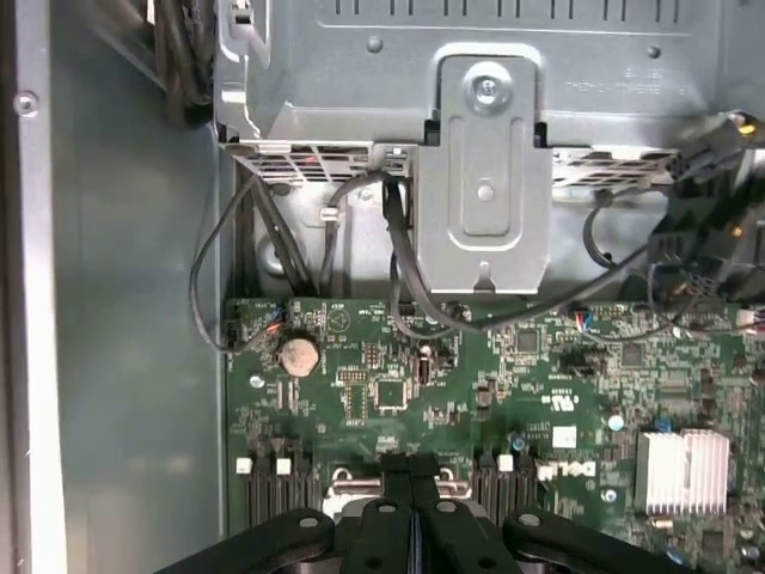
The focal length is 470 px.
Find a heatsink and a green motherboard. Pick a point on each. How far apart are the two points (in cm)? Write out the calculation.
Heatsink: at (681, 478), depth ~ 25.6 cm
Green motherboard: at (530, 394), depth ~ 26.2 cm
Offset in the image plane ~ 9.4 cm
Depth offset = 26.2 - 25.6 = 0.6 cm
Total distance = sqrt(offset in the image plane**2 + depth offset**2) = sqrt(9.4**2 + 0.6**2) = 9.4 cm
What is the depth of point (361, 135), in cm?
17.2
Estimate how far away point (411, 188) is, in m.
0.188
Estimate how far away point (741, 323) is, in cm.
26.0
